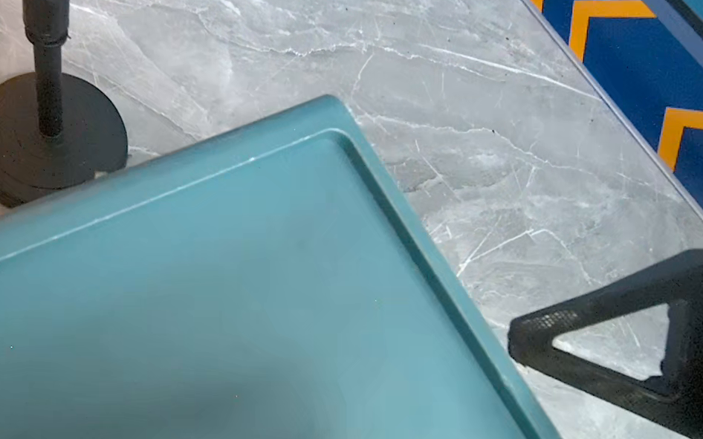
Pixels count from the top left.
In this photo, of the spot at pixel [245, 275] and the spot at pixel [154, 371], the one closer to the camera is the spot at pixel [154, 371].
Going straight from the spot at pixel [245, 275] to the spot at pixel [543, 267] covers 43.0 cm.
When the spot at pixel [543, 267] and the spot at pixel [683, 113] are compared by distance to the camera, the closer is the spot at pixel [543, 267].
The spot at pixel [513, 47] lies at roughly 64.9 cm from the camera.
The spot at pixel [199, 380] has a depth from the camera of 11.2 cm.
